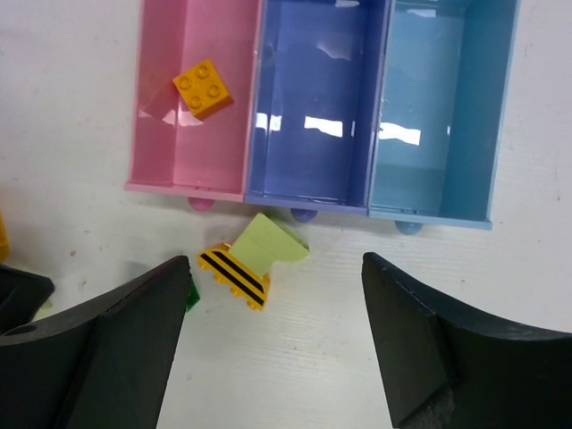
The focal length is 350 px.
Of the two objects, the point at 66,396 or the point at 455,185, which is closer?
the point at 66,396

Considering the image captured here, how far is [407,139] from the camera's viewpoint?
0.28 m

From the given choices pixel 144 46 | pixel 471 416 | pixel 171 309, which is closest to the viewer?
pixel 471 416

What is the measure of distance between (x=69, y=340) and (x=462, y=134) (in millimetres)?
265

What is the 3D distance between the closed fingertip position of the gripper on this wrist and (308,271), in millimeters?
144

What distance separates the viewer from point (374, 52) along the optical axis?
8.93 inches

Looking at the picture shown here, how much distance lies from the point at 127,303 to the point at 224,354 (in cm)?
22.4

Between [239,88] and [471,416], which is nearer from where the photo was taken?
[471,416]

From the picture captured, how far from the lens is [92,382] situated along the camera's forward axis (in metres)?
0.08

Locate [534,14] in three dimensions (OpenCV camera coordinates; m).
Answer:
(0.191, -0.156, 0.270)

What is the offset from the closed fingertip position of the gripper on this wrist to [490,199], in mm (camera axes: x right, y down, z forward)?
(127, -30, 61)

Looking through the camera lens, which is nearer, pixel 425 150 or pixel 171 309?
pixel 171 309

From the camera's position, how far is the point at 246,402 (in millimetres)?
299

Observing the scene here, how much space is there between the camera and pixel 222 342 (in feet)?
0.97

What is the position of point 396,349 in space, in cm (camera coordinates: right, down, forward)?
(3.2, 3.9, 10.3)

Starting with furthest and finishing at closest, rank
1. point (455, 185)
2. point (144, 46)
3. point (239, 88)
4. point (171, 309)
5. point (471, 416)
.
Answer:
point (239, 88) > point (455, 185) > point (144, 46) > point (171, 309) > point (471, 416)

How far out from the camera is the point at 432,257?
0.934ft

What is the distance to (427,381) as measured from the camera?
0.267ft

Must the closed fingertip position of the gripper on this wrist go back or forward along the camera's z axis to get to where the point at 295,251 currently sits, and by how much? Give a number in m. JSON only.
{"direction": "forward", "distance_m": 0.108}

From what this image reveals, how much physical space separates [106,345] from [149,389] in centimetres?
3.2

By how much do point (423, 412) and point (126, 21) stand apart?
32.8cm

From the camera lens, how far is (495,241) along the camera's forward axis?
0.28 m

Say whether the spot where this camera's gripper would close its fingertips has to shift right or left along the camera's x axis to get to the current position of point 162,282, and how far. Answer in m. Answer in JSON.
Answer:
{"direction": "left", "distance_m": 0.037}

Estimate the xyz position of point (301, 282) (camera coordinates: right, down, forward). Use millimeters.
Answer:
(11, 54, 290)

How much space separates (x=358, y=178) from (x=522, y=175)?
5.68 inches

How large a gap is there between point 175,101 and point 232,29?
72 millimetres

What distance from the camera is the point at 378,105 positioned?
0.684 feet
